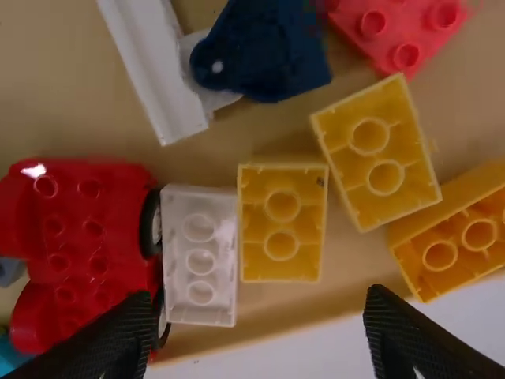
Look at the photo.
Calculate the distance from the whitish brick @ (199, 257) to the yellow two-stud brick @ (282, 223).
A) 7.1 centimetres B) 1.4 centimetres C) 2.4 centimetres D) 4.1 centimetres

D

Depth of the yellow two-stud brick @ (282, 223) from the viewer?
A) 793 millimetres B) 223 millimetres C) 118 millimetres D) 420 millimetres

C

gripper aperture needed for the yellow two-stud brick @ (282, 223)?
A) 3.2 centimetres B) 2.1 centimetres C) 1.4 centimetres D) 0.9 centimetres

A

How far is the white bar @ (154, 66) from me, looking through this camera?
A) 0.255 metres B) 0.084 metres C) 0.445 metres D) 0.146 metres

B

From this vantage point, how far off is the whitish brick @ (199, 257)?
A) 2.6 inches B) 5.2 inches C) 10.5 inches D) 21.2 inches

B

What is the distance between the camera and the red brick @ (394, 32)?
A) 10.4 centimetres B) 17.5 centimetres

A

